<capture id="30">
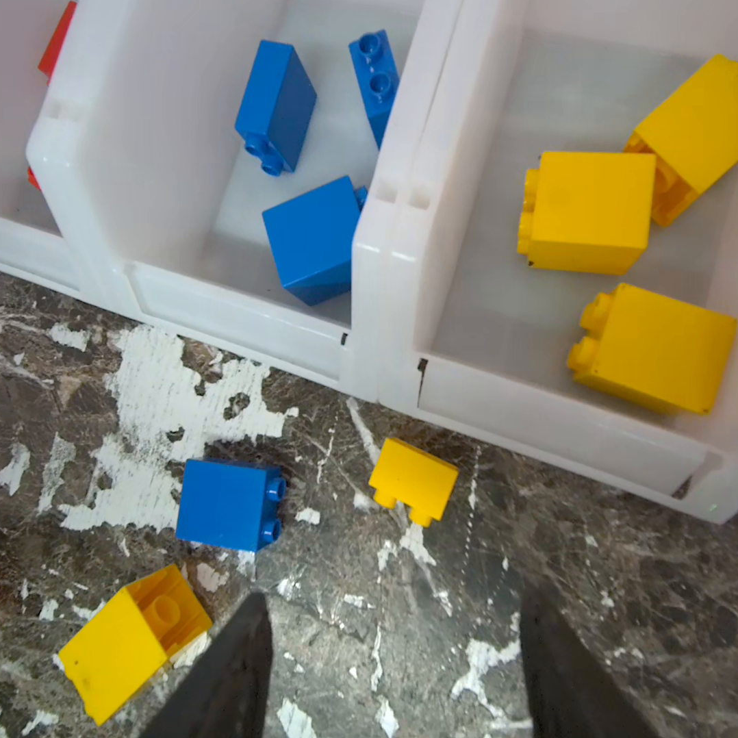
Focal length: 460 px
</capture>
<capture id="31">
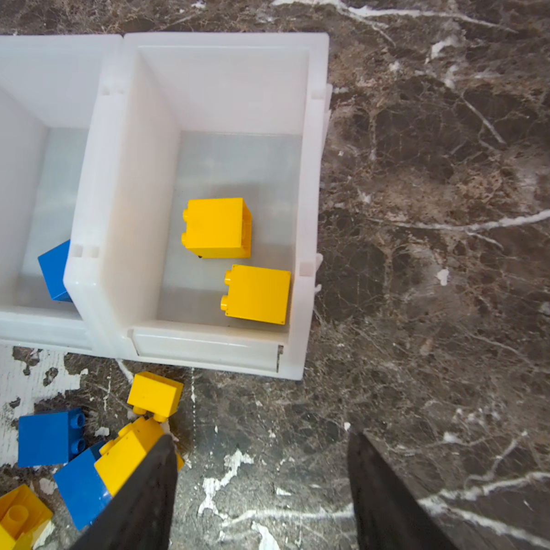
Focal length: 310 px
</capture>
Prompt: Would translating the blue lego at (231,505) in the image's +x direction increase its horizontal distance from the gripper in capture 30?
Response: no

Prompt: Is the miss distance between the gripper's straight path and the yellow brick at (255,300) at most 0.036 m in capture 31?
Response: yes

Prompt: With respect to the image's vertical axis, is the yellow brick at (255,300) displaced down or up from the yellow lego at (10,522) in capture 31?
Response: up

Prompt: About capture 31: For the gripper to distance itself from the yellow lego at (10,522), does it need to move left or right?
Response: right

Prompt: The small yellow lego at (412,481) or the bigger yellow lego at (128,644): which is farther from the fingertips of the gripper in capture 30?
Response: bigger yellow lego

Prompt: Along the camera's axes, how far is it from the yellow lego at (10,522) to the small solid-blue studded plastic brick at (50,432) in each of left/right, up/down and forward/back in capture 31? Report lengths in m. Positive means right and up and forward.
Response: [+0.016, +0.048, +0.015]

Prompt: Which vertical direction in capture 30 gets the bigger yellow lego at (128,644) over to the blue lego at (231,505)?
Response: up

